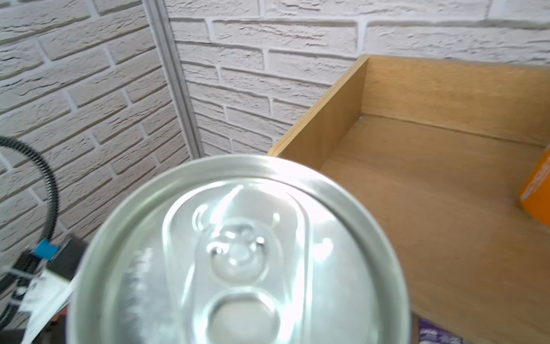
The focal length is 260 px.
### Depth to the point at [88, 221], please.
0.609 metres

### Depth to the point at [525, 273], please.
0.228 metres

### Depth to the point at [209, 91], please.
0.666 metres

